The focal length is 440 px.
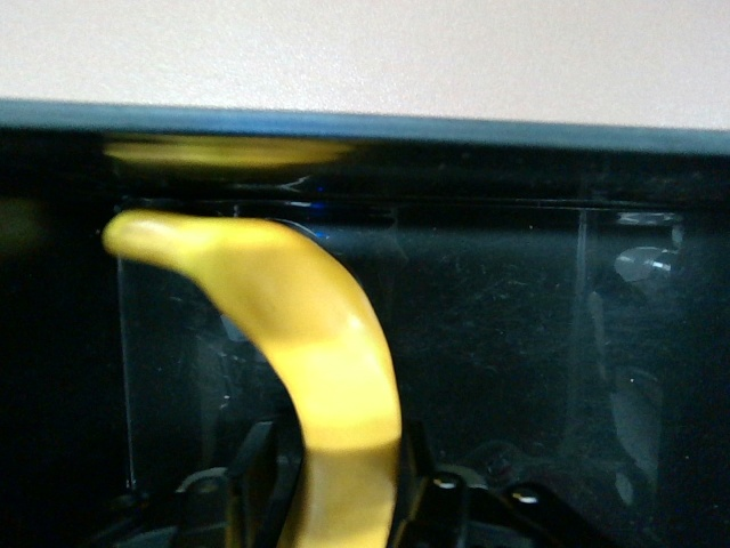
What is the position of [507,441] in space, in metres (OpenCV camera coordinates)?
(0.058, 0.067, 0.183)

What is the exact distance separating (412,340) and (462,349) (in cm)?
2.0

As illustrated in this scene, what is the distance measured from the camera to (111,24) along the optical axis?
0.478 feet

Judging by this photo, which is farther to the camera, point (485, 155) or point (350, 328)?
point (350, 328)

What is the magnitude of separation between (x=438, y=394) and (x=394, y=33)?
0.135m

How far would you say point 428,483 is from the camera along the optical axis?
11.6cm

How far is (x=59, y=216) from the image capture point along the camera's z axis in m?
0.134

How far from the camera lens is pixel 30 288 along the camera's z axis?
0.126 metres

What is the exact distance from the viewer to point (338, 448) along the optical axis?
140 millimetres

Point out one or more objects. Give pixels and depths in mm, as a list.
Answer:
- box wall [457,131]: 71 mm
- yellow banana [319,354]: 135 mm

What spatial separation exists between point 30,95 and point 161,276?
7.3cm

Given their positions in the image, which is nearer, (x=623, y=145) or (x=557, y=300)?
(x=623, y=145)

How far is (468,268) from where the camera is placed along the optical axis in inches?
6.63

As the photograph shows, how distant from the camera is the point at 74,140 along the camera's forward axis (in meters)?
0.075

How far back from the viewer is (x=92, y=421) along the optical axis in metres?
0.152

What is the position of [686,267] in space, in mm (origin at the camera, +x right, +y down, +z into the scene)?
(127, -4, 175)

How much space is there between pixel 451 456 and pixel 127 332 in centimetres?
13.6

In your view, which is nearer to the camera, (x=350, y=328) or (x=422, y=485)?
(x=422, y=485)
